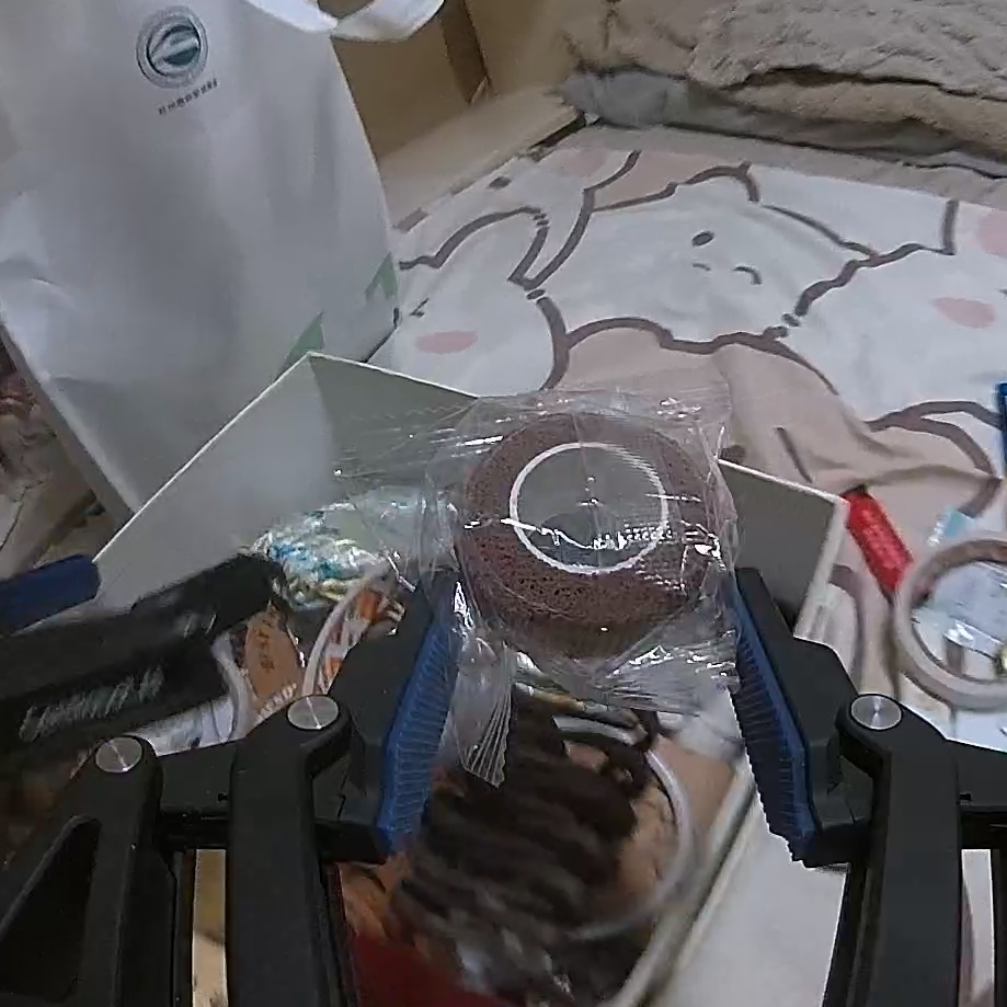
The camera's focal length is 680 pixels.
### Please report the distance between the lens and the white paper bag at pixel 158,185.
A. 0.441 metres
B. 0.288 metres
B

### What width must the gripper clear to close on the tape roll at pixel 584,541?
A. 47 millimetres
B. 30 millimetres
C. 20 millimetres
A

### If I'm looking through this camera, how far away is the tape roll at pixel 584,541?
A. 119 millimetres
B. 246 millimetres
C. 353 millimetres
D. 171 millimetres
A

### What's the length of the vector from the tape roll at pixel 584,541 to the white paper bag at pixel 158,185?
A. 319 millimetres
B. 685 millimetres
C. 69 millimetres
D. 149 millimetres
A

